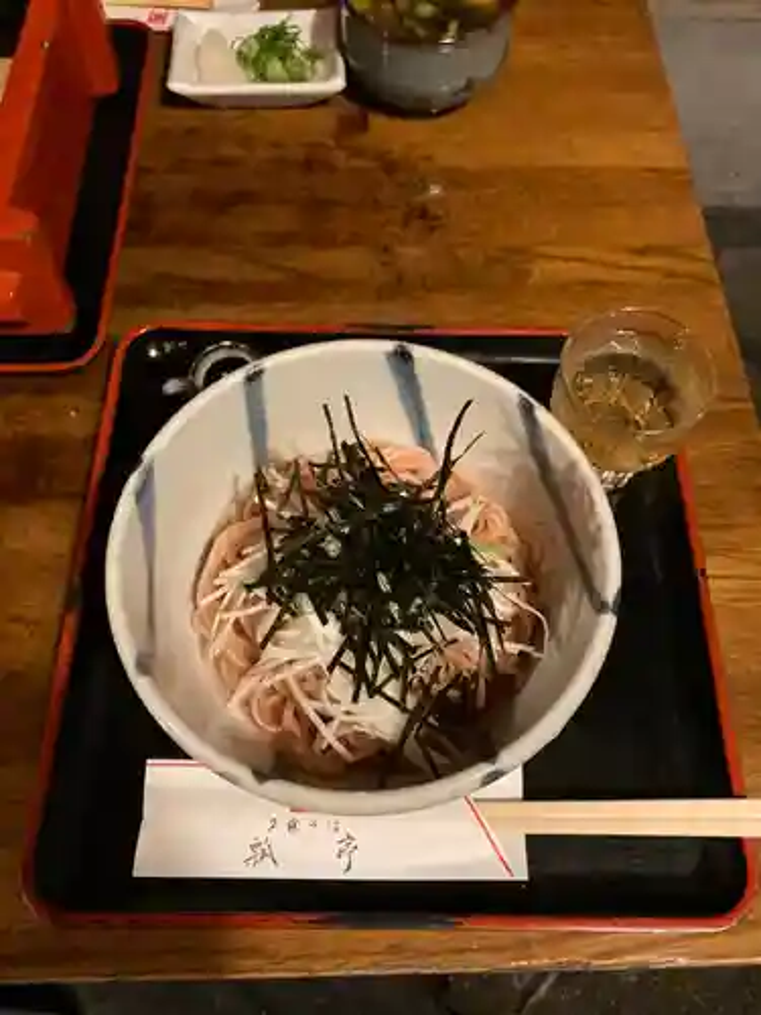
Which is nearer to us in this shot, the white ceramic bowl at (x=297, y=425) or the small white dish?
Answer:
white ceramic bowl
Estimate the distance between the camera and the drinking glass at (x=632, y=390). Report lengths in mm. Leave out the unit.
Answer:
762
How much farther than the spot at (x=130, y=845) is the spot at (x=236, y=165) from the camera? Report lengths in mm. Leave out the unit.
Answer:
214
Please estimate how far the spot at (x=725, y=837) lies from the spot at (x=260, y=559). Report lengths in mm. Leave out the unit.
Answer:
209
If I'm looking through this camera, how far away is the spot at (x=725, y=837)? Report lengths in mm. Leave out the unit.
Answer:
653
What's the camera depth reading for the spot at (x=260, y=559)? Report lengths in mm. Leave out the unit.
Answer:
672
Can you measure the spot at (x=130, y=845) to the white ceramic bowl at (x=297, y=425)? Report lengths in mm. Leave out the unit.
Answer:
180
